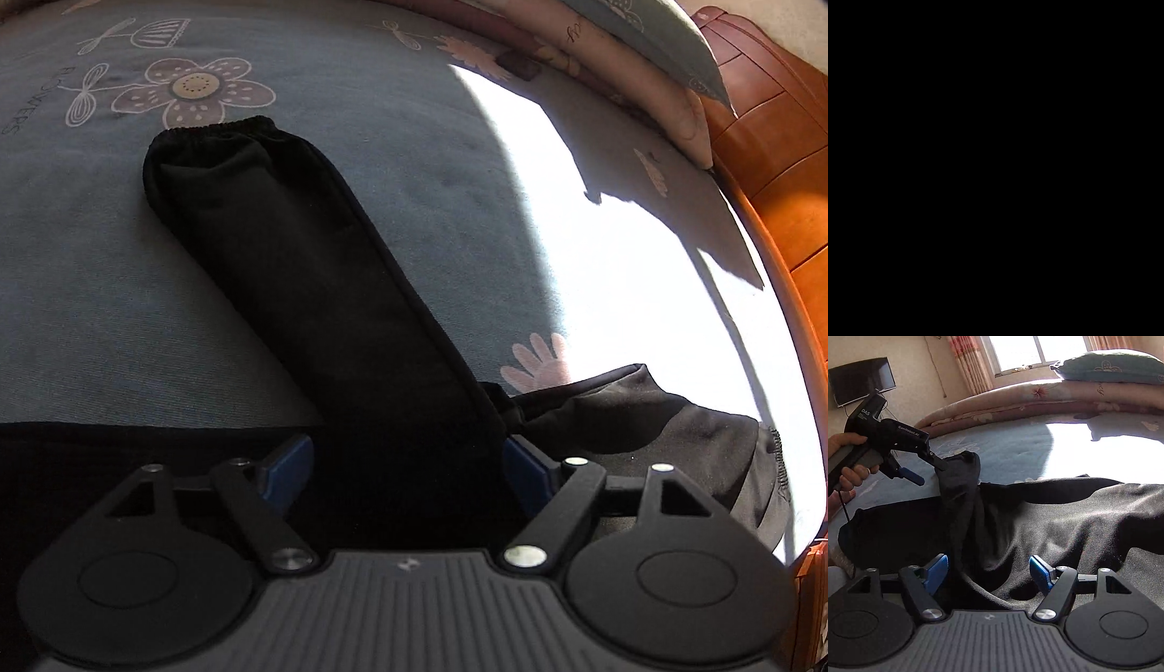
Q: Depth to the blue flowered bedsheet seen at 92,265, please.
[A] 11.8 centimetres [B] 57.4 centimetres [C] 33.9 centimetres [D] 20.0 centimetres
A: [D] 20.0 centimetres
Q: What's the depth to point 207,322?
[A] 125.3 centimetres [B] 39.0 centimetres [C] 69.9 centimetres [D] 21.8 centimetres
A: [D] 21.8 centimetres
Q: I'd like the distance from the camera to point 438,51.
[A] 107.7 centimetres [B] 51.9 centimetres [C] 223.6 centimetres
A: [B] 51.9 centimetres
